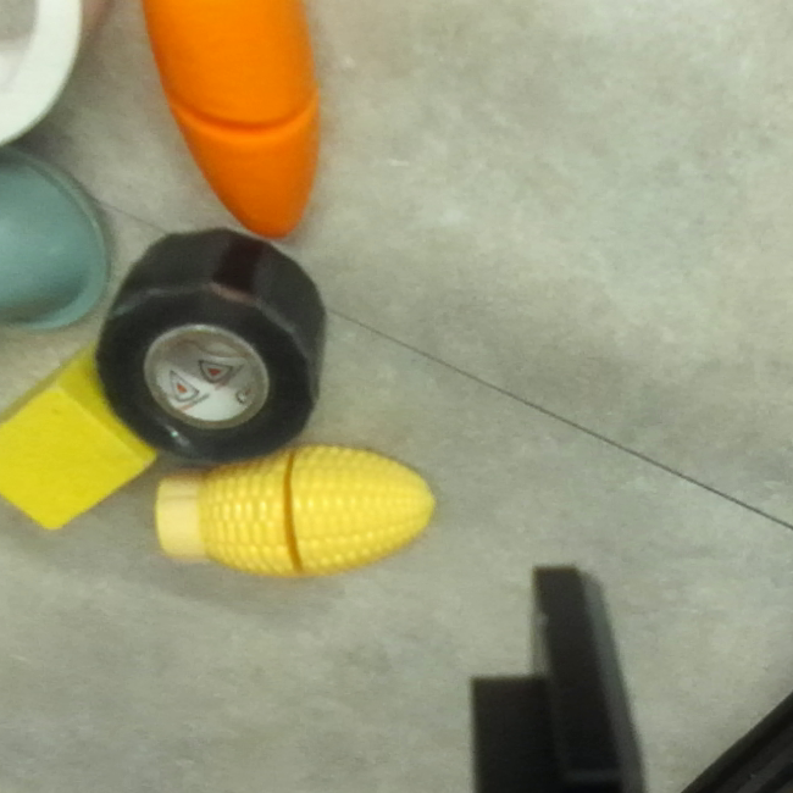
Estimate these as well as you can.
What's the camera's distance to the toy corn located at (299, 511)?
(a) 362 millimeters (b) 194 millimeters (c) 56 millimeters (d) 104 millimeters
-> (a) 362 millimeters
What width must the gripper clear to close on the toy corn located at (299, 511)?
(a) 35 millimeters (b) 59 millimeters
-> (a) 35 millimeters
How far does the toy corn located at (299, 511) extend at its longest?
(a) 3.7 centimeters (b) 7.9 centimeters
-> (b) 7.9 centimeters
